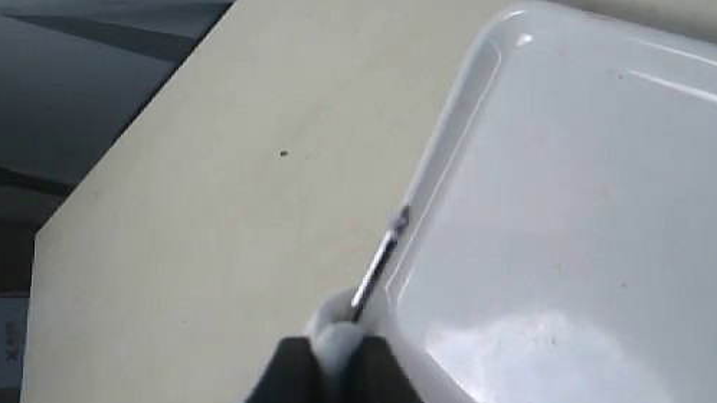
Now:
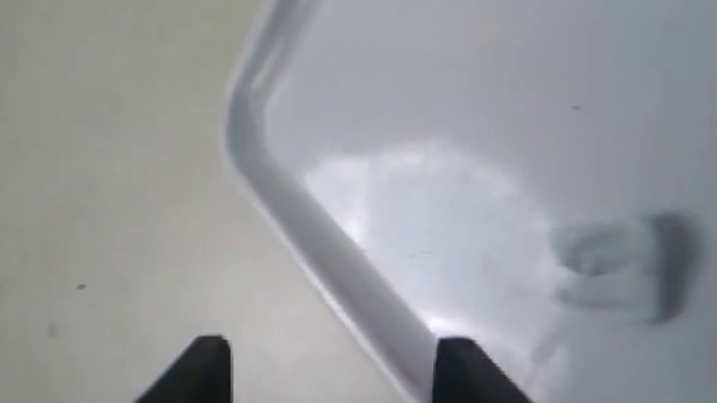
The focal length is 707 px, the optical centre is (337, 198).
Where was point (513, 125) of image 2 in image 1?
[583, 298]
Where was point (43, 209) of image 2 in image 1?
[221, 391]
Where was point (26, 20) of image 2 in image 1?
[204, 241]
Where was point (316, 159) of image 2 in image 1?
[440, 332]
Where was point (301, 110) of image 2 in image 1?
[426, 296]
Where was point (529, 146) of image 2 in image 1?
[596, 312]
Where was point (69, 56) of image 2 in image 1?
[240, 267]
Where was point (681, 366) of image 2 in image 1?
out of view
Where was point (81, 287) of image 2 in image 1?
out of view
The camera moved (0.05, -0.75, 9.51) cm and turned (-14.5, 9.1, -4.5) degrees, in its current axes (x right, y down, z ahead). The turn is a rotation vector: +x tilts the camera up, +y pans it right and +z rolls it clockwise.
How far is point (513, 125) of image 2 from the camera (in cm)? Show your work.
Match in image 1: (583, 298)
Lens distortion: small
Without the rotation = (583, 298) rotated by (14.5, -9.1, 4.5) degrees = (460, 131)
Parallax in x = 460 - 513 = -53 px
Pixels from centre = 460 - 337 = 123 px
Depth = (focal length * move right - pixels from centre * move ahead) / parallax = (707 * 0.05 - 123 * 9.51) / (-53) = (35.35 - 1169.73) / (-53) = -1134.38 / (-53) = 21.4 cm
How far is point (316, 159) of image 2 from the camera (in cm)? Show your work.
Match in image 1: (440, 332)
Lens distortion: small
Without the rotation = (440, 332) rotated by (14.5, -9.1, 4.5) degrees = (322, 154)
Parallax in x = 322 - 316 = 6 px, too small to triangulate
Depth ≈ 26.8 cm
